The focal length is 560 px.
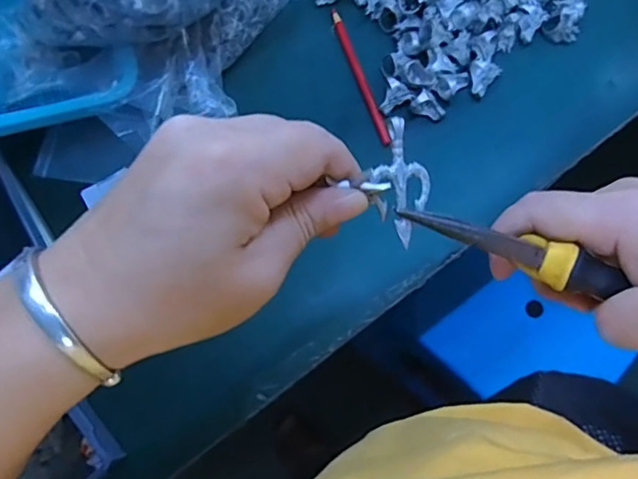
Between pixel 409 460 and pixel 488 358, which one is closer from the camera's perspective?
pixel 409 460

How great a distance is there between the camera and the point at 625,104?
572mm

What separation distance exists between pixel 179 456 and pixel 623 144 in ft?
4.458

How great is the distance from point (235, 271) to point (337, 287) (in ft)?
1.241

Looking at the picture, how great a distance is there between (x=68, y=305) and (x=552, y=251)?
0.179 metres

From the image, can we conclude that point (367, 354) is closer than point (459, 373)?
No

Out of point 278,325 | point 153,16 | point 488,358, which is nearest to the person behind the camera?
point 153,16

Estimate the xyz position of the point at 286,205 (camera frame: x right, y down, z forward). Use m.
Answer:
(-0.012, -0.012, 0.201)

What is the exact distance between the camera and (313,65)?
0.603 m

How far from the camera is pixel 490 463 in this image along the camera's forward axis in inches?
10.99

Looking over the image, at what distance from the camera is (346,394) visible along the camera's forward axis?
1177mm

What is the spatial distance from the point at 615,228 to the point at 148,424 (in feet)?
1.500

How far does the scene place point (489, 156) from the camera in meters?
0.571

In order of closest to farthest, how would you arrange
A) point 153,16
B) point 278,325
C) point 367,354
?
1. point 153,16
2. point 278,325
3. point 367,354

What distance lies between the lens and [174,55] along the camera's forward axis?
0.558 metres

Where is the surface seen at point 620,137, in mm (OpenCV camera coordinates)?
(794, -269, 1413)

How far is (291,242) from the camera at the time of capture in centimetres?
20.0

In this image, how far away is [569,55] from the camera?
1.916 ft

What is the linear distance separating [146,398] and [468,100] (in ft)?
1.435

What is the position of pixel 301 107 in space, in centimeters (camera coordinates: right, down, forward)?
(-1.8, -14.1, 58.7)

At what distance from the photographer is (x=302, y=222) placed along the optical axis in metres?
0.203

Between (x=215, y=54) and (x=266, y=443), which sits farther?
(x=266, y=443)

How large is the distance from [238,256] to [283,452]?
1079 mm
